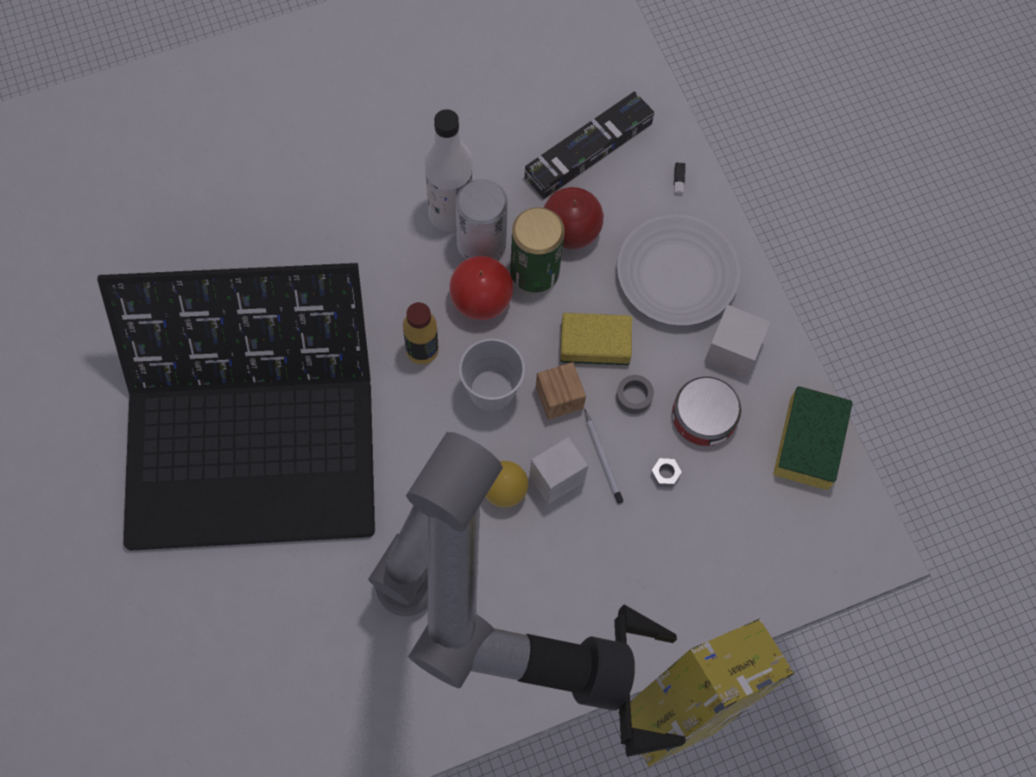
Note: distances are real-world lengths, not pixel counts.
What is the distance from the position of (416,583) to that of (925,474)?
127.8cm

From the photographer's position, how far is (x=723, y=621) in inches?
65.70

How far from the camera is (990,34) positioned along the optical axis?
2864 millimetres

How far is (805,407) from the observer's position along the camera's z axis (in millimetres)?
1730

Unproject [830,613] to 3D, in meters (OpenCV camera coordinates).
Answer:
(0.382, 0.275, 1.675)

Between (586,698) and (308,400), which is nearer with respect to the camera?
(586,698)

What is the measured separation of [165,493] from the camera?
5.566 ft

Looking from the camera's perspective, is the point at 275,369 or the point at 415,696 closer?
the point at 415,696

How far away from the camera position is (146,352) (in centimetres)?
169.7

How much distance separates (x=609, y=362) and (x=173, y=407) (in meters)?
0.560

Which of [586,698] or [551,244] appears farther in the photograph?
[551,244]

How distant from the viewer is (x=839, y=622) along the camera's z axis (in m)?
2.408

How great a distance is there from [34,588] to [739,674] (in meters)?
0.879

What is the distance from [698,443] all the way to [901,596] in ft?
2.875

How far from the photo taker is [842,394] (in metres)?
2.564

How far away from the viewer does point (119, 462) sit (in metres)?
1.722

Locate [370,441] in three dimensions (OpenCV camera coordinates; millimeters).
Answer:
(-186, 67, 1728)
